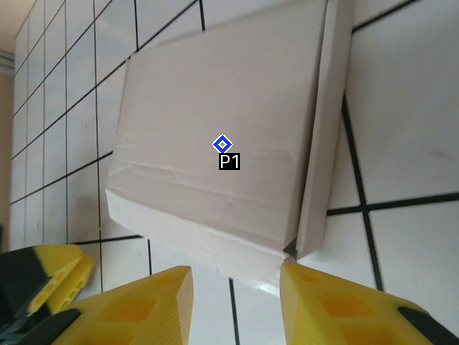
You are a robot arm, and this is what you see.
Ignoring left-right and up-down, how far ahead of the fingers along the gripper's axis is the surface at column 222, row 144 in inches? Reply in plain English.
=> Around 3.8 inches forward.
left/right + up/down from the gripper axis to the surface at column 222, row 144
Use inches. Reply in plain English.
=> Shift 0.3 inches left and 0.5 inches up.
